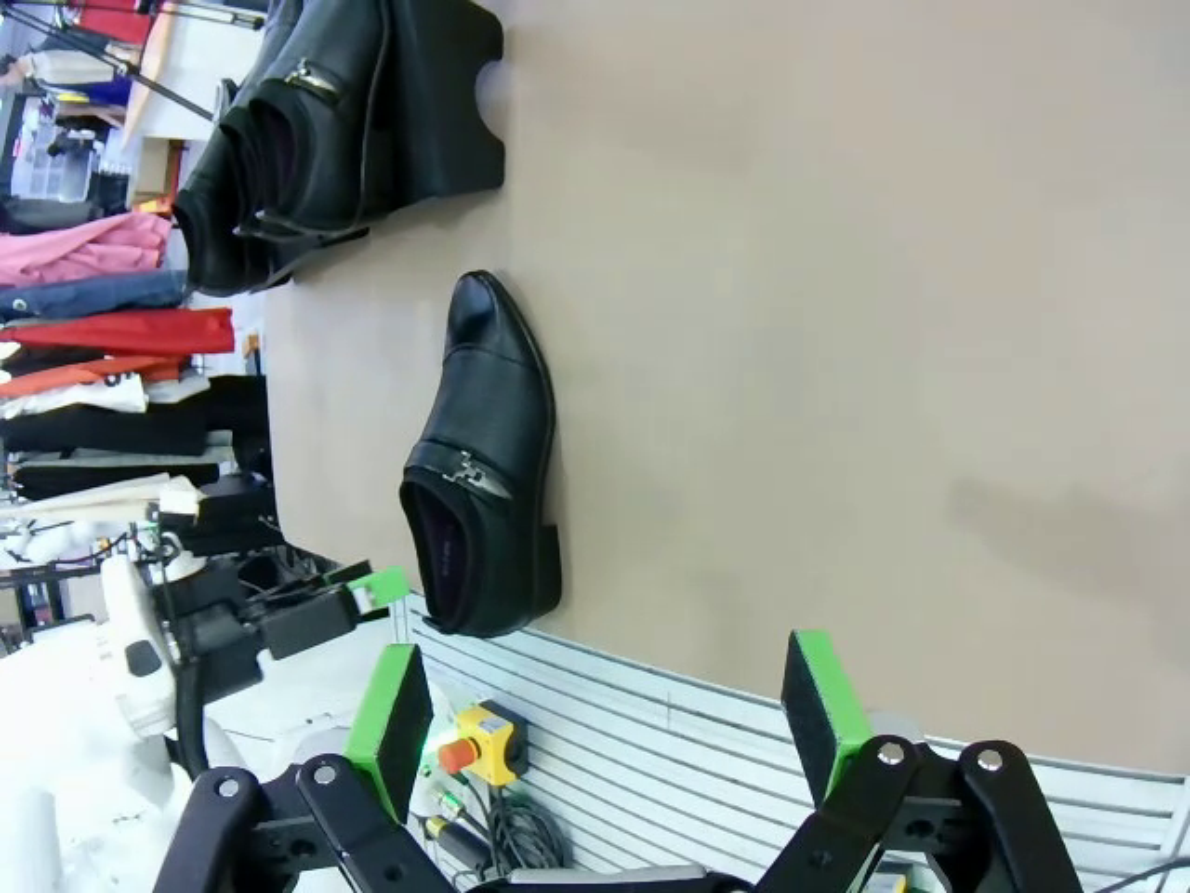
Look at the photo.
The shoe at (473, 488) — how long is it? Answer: 0.271 m
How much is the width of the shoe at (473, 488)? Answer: 0.101 m
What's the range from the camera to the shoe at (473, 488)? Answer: 0.455 m
